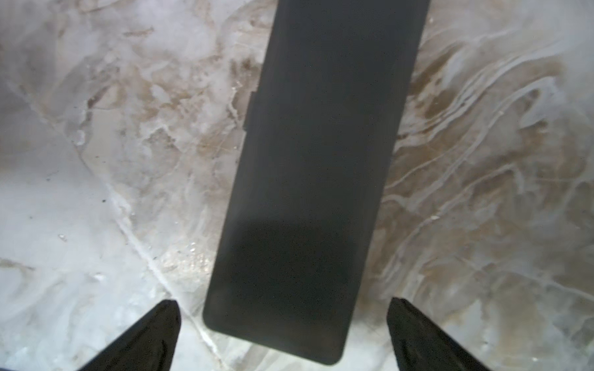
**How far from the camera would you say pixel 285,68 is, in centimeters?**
roughly 10.1 centimeters

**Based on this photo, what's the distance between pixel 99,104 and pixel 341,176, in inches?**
roughly 5.7 inches

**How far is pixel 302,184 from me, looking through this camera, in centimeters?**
roughly 10.2 centimeters

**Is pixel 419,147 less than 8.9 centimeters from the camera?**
no

